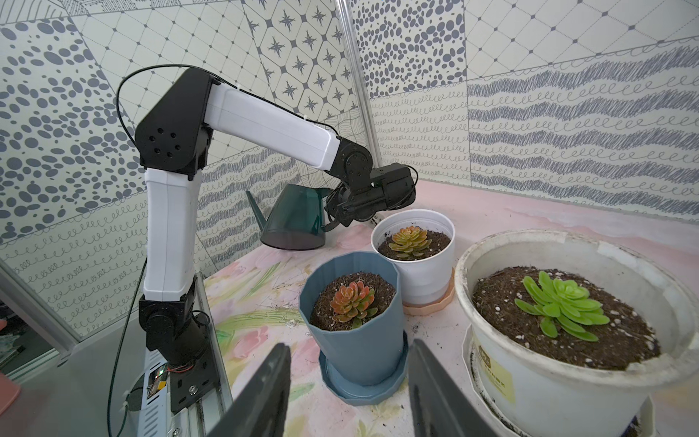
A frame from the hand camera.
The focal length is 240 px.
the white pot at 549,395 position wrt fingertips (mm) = 166 right, then 126 down, then 56 forward
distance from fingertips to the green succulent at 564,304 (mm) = 233
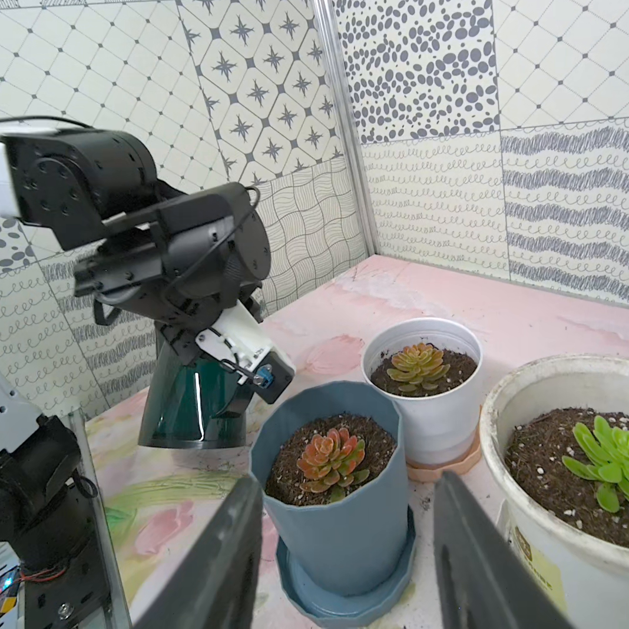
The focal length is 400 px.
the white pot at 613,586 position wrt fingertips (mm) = 152 right, then 163 down, then 64 forward
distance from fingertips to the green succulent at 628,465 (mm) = 257
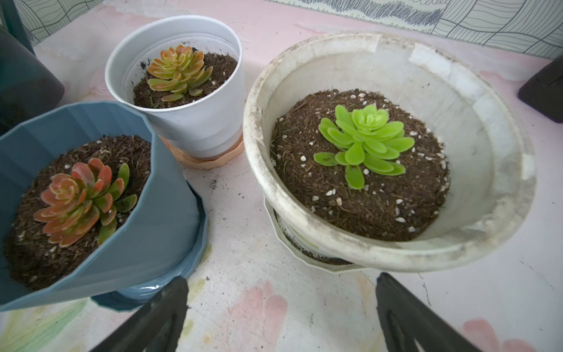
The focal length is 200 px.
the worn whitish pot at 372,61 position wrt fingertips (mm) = 80 right, then 91 up, then 131 forward
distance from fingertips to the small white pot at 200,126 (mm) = 154
